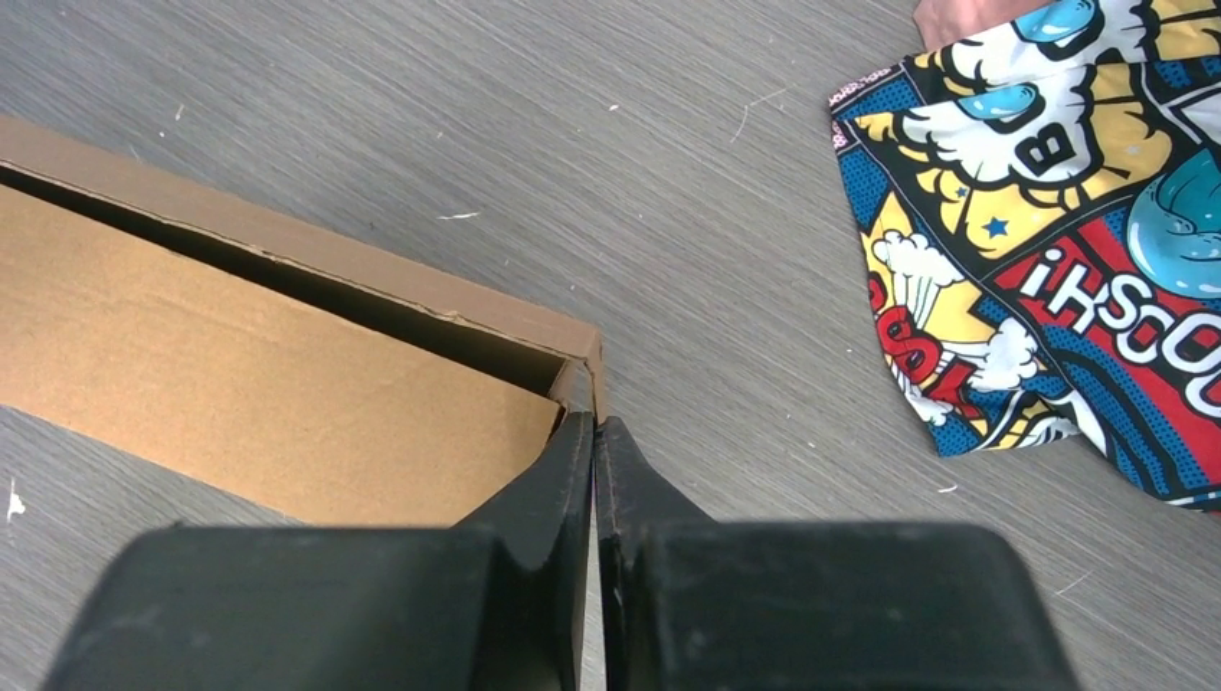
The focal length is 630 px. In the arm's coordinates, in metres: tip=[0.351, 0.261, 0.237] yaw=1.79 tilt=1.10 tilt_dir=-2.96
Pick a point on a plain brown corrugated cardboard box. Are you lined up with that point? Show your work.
Plain brown corrugated cardboard box: at (294, 366)
Spot straight below the gripper: (571, 468)
Error right in the picture: about -0.084 m
Error up in the picture: about 0.021 m
Picture right, in the arm's axes = (cos(yaw), sin(yaw)) = (cos(1.79), sin(1.79)) = (-0.217, 0.976)
Picture up, in the arm's axes = (-sin(yaw), cos(yaw)) = (-0.976, -0.217)
Move = error right * picture right + error up * picture up = -0.084 * (-0.217, 0.976) + 0.021 * (-0.976, -0.217) = (-0.002, -0.087) m
New position = tip + move = (0.351, 0.261) + (-0.002, -0.087) = (0.349, 0.174) m
Distance to move = sqrt((-0.002)^2 + (-0.087)^2) = 0.087 m
Lined up (within 0.02 m)? 0.087 >= 0.02, so no
